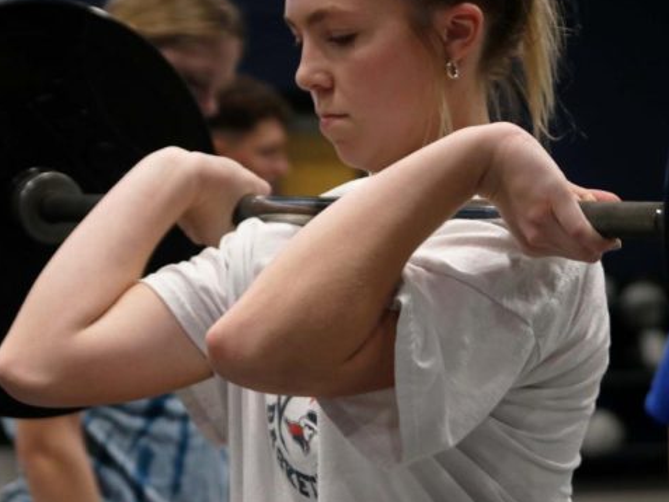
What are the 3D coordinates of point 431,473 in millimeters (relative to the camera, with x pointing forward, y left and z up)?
(1459, -84, -192)

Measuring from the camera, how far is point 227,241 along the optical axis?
153 cm

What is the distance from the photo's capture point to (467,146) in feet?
4.23

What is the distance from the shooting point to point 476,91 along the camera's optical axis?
62.7 inches

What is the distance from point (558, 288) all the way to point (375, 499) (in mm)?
240

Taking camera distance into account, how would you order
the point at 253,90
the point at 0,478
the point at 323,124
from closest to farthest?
the point at 323,124, the point at 253,90, the point at 0,478

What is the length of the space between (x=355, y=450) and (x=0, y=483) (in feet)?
21.4

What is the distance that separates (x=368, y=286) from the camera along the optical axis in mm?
1302

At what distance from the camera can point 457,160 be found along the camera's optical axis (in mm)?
1289

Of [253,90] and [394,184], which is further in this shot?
[253,90]

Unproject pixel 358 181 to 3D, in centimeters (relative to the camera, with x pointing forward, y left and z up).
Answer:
(147, -2, 6)

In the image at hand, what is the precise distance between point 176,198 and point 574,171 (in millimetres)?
7810

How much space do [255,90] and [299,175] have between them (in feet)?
16.6

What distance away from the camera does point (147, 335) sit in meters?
1.44

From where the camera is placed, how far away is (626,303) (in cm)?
842

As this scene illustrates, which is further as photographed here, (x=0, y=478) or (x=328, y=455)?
(x=0, y=478)

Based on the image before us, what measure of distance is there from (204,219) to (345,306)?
0.37 metres

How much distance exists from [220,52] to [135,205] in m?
1.08

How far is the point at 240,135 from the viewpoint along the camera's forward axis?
10.3ft

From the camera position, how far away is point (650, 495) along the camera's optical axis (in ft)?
27.8

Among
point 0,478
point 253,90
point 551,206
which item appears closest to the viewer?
point 551,206

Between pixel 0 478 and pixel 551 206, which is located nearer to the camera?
pixel 551 206

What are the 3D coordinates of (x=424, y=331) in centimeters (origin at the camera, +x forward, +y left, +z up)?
(134, -7, -6)
